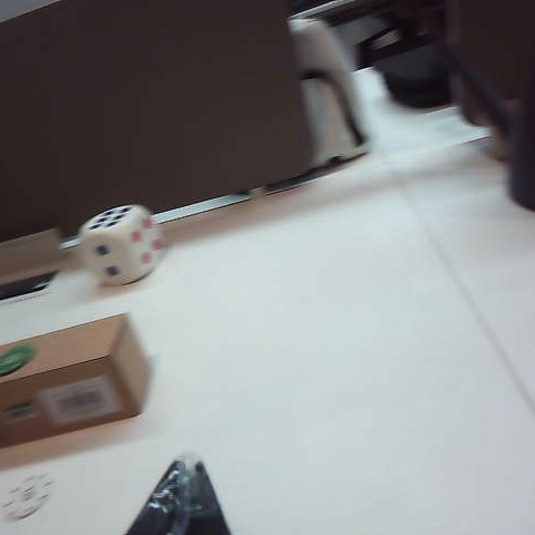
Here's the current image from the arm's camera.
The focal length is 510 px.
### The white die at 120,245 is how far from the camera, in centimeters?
64.2cm

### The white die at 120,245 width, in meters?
0.108m

